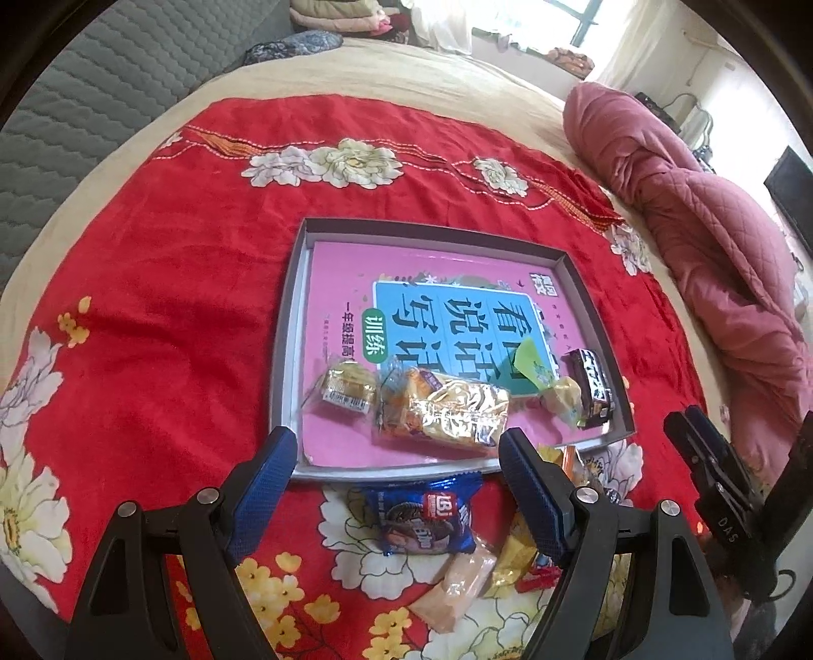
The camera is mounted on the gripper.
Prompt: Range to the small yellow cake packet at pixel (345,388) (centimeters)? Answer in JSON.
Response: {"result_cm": 20.1}

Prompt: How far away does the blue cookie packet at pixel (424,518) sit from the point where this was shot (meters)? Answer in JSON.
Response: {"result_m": 0.159}

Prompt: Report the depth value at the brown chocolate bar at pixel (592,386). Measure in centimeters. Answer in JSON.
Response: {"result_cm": 25.2}

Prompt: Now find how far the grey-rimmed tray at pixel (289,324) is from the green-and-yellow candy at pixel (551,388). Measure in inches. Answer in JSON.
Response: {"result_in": 8.4}

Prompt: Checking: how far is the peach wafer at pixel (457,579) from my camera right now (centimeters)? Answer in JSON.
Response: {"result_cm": 16.3}

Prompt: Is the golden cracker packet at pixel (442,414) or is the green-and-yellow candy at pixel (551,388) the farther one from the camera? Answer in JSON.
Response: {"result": "green-and-yellow candy"}

